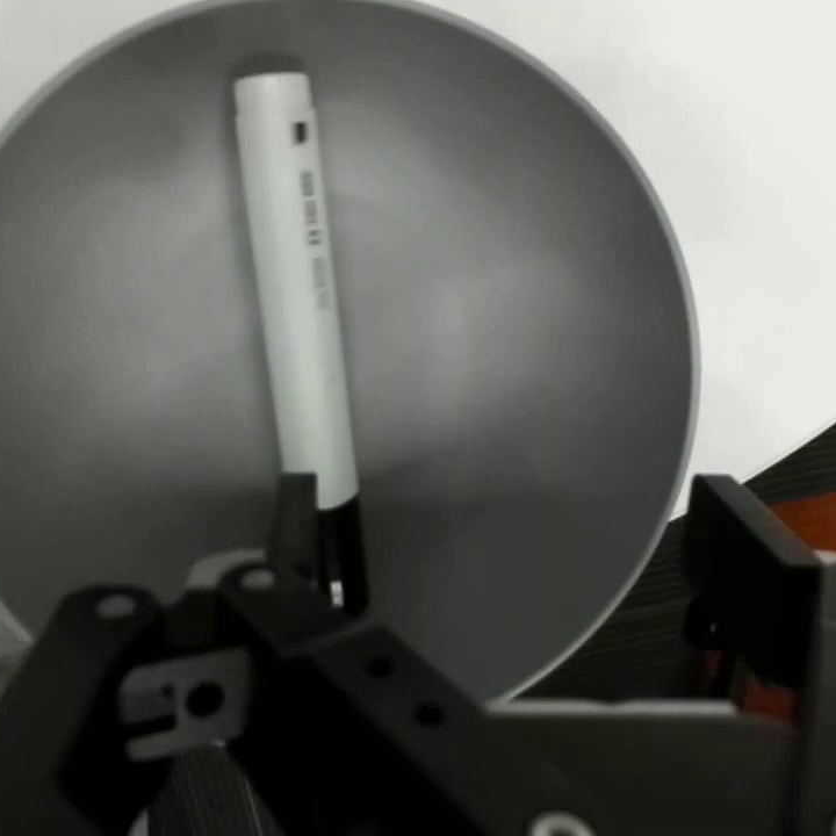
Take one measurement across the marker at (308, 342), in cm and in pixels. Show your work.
Real size: about 1.9 cm
Opposite edges: (266, 348), (341, 338)
Size in pixels = sqrt((341 - 266)^2 + (348 - 338)^2) = 76 px
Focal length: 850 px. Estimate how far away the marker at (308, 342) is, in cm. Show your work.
Depth = focal length * real size / size in pixels = 850 * 1.9 / 76 = 21.2 cm
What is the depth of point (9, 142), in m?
0.165
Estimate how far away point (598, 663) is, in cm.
115.2
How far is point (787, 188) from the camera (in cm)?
25.1
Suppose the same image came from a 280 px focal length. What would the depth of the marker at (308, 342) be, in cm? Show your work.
Depth = focal length * real size / size in pixels = 280 * 1.9 / 76 = 7.0 cm
